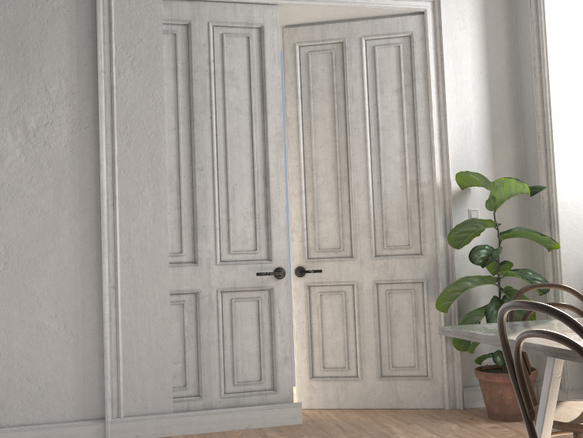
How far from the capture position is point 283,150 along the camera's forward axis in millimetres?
4594

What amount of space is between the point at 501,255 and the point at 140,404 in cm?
269

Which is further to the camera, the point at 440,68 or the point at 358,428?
the point at 440,68

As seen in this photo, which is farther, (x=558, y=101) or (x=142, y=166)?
(x=558, y=101)

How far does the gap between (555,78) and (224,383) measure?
304 centimetres

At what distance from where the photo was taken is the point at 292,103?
5030 mm

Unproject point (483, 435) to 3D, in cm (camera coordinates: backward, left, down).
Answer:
(-397, -112, 126)

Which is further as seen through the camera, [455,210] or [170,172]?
[455,210]

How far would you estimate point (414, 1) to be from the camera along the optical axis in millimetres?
4869

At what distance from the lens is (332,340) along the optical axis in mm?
4891

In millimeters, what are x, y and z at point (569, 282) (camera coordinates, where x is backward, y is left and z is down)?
(-4578, -1874, 429)

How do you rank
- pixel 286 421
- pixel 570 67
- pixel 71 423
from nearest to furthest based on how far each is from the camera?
1. pixel 71 423
2. pixel 286 421
3. pixel 570 67

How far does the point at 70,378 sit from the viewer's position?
4155 mm

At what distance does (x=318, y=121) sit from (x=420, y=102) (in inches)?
29.6

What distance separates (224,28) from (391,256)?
6.41ft

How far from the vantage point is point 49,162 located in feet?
13.9

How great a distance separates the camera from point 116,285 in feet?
13.9

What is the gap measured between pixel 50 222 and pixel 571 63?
11.9 feet

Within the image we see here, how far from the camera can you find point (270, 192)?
455 cm

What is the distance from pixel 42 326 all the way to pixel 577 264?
3.50 meters

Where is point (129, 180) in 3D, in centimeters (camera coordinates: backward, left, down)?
(-433, 103, -24)

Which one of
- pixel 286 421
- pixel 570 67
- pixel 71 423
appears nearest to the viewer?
pixel 71 423

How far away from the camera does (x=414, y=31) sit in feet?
16.1
